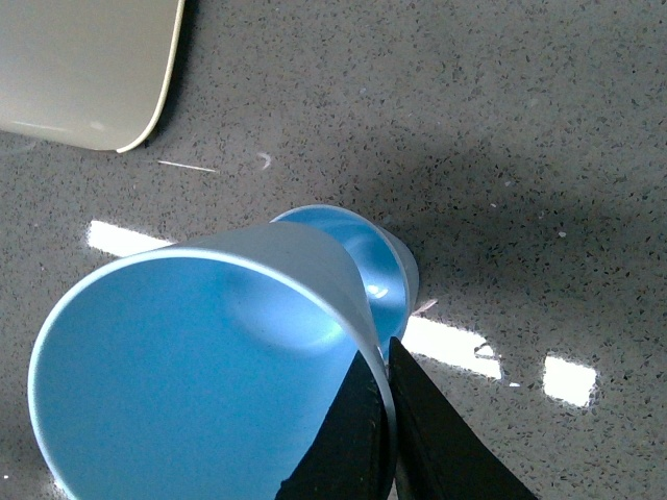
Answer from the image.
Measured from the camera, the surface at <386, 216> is 0.245 m away.
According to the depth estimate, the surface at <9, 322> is 0.377 m from the camera.
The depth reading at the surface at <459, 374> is 0.234 m.
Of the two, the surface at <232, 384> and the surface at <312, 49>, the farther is the surface at <312, 49>.
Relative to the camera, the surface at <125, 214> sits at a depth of 0.320 m.
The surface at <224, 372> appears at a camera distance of 0.147 m.
